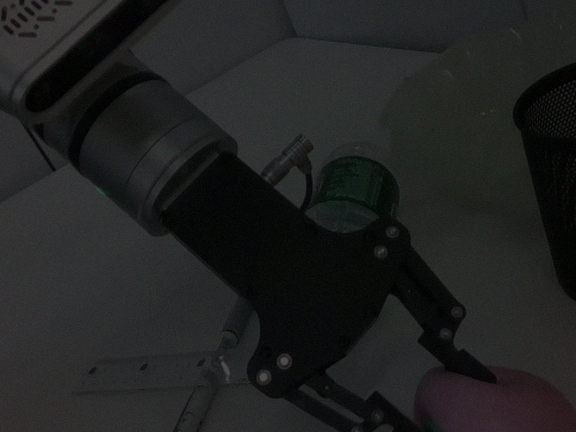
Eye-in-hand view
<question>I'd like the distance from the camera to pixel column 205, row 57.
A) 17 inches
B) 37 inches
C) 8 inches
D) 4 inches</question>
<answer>B)</answer>
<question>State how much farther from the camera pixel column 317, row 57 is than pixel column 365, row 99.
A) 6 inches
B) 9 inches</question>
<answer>A)</answer>
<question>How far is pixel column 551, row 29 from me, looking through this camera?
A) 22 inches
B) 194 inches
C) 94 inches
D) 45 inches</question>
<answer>A)</answer>
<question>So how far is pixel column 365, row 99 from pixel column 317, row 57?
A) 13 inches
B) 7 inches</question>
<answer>B)</answer>
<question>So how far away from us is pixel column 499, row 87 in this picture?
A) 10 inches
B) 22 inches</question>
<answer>B)</answer>
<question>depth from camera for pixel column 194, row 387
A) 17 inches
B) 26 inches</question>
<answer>A)</answer>
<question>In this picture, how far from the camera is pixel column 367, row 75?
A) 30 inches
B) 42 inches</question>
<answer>A)</answer>
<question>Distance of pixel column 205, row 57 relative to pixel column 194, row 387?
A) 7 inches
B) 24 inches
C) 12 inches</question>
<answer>B)</answer>
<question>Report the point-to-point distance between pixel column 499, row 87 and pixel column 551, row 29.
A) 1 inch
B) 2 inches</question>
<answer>B)</answer>
